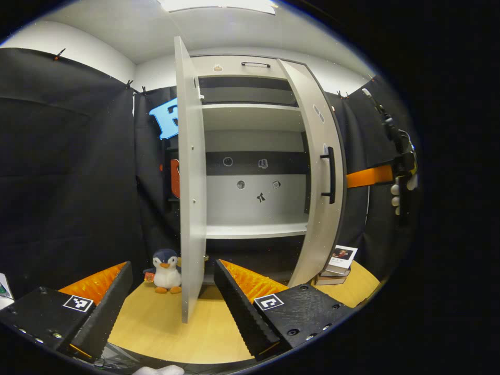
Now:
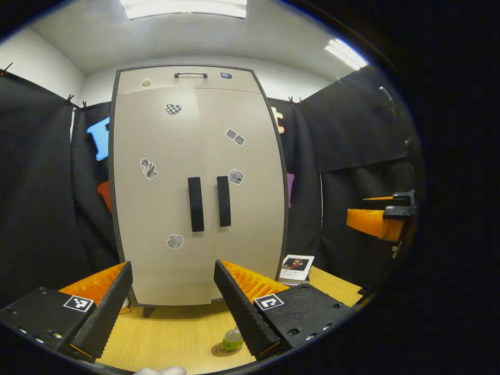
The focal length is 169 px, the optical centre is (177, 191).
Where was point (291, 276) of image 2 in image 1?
[337, 264]
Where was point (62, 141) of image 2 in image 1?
[126, 121]
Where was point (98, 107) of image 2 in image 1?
[159, 92]
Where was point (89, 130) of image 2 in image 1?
[151, 112]
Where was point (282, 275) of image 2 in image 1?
[331, 262]
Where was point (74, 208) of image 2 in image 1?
[135, 186]
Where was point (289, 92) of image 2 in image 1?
[338, 86]
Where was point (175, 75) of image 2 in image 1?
[242, 63]
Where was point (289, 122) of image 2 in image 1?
[340, 115]
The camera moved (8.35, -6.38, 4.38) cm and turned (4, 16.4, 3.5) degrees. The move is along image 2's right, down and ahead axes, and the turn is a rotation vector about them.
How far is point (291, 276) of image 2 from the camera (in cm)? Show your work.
Match in image 1: (337, 264)
Lens distortion: too large to triangulate
Depth ≈ 49.3 cm
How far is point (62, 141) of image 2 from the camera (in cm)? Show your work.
Match in image 1: (126, 121)
Lens distortion: too large to triangulate
Depth ≈ 82.2 cm
